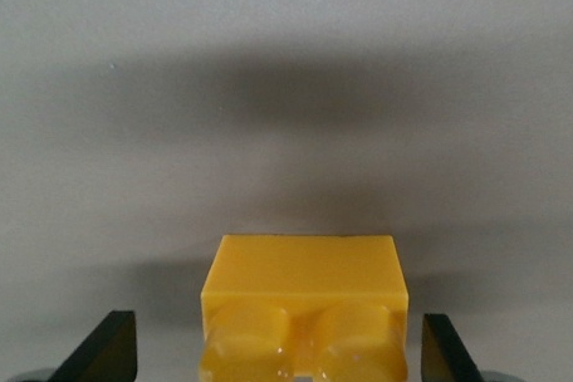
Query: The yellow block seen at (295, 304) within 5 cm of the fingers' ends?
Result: yep
